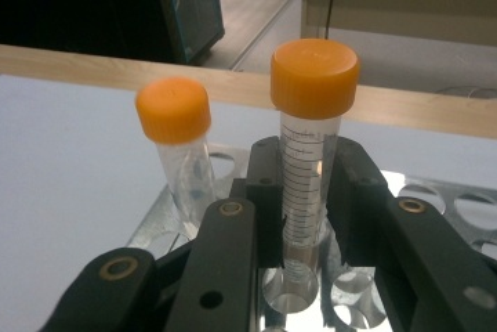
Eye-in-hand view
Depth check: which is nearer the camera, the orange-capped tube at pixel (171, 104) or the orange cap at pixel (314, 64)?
the orange cap

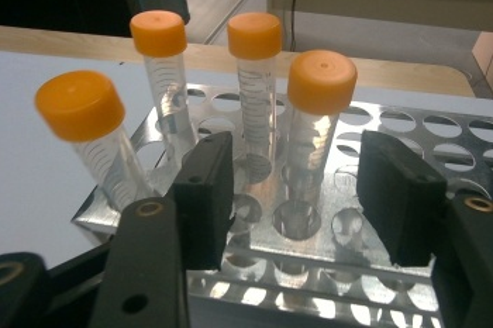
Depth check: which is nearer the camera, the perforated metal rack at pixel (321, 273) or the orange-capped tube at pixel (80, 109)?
the orange-capped tube

